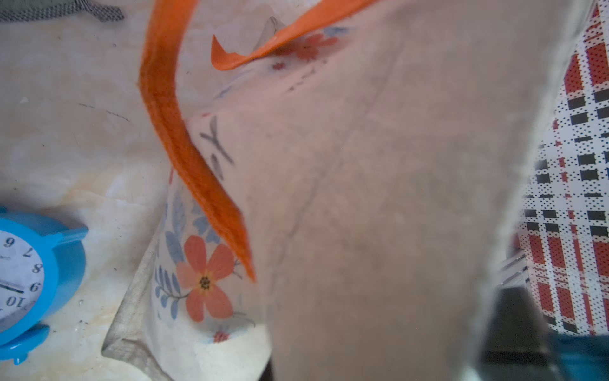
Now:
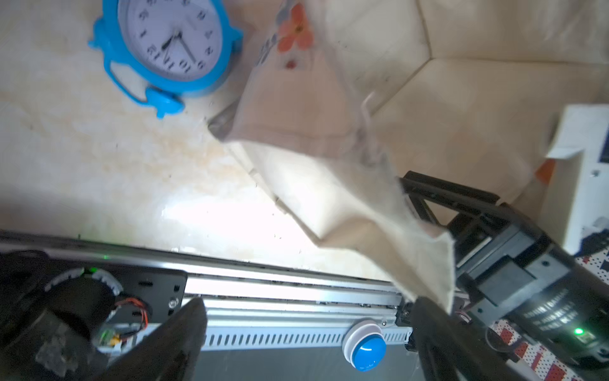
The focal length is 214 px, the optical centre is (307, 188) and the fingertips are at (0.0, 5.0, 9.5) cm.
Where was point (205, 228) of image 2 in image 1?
out of view
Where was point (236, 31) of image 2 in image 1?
[52, 237]
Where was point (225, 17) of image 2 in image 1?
[26, 234]
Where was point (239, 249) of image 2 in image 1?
out of view
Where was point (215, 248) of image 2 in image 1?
out of view
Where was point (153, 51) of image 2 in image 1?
out of view
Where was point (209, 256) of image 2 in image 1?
out of view
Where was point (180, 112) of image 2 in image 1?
[46, 336]
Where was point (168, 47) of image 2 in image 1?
out of view
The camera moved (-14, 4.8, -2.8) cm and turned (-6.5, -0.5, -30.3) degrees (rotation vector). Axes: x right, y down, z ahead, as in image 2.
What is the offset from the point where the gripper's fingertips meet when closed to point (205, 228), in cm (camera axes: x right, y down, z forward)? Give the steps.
In image 1: out of view, so can't triangulate
Depth ≈ 28.9 cm
Right of the camera ≈ -13.8 cm
Down from the camera ≈ 5.1 cm
From the fingertips = (right, down, depth) − fingertips = (-13.8, 5.1, 28.9) − (0.0, 5.0, 9.5) = (-13.8, 0.1, 19.4) cm
If I closed now, would that point be between the fingertips? no
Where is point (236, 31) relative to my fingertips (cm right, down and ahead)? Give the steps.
In image 1: (52, 237)
Lens distortion: small
Without the rotation = (52, 237) rotated by (6.5, 0.5, 30.3) degrees = (69, 78)
Parallax in x = 69 − 236 = -167 px
Pixels from centre = 69 − 307 = -238 px
Depth = (focal length × move right − pixels from centre × move ahead) / parallax = (214 × (-14) − (-238) × (-2.8)) / (-167) = (-2996 − 666.4) / (-167) = -3662.4 / (-167) = 21.9 cm
Right of the camera ≈ -7.3 cm
Down from the camera ≈ -15.0 cm
From the fingertips = (right, down, depth) − fingertips = (-7.3, -15.0, 21.9) − (0.0, 5.0, 9.5) = (-7.3, -20.0, 12.4) cm
If I closed now, would that point be between the fingertips? no
